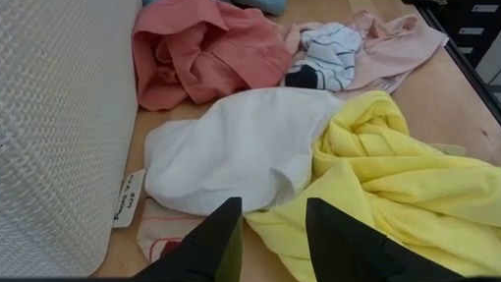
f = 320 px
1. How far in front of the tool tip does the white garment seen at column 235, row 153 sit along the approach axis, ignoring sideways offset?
6.2 in.
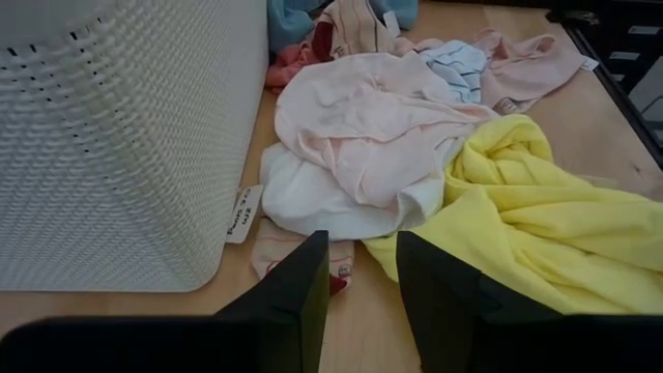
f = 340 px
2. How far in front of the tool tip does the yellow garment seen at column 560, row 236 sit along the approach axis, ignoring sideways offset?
2.6 in.
